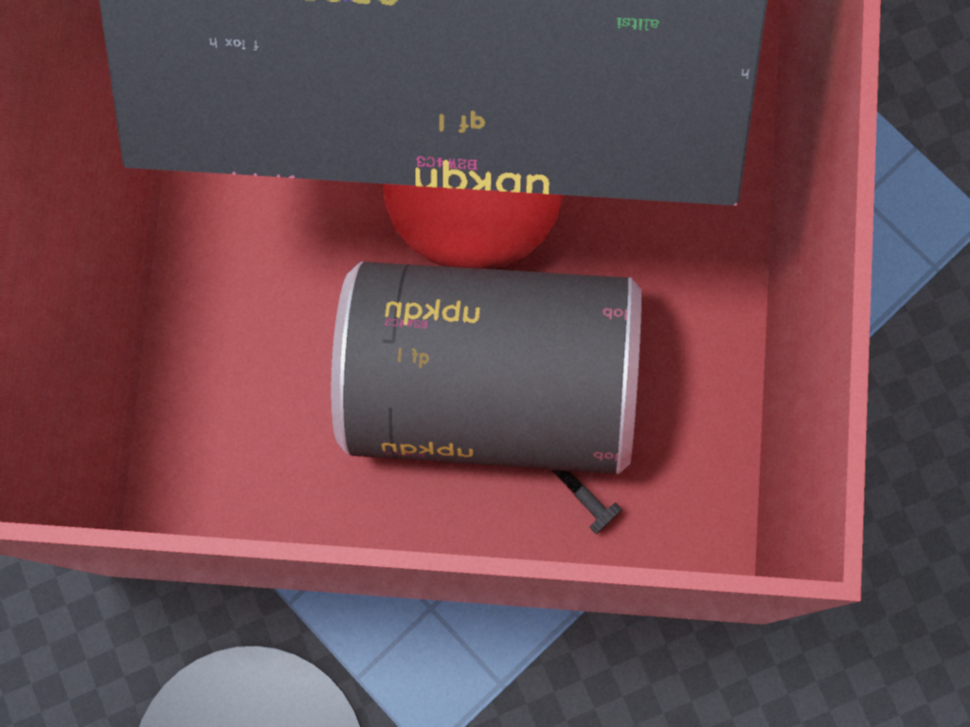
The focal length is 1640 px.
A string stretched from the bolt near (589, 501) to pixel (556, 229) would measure 113 millimetres.
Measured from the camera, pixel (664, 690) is 635 millimetres away.
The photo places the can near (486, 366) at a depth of 584 millimetres.
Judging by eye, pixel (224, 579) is 600 millimetres from the camera.
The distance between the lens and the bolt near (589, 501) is 637 millimetres.
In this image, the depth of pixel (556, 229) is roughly 668 millimetres.
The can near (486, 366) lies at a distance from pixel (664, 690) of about 152 millimetres.
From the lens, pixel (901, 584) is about 638 millimetres away.
